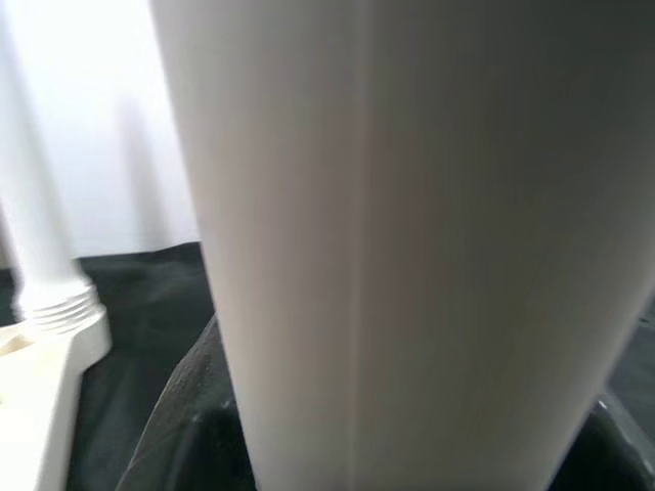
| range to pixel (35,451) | 210 mm |
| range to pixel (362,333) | 50 mm |
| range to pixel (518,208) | 42 mm |
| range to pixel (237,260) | 51 mm |
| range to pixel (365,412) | 57 mm |
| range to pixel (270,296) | 51 mm |
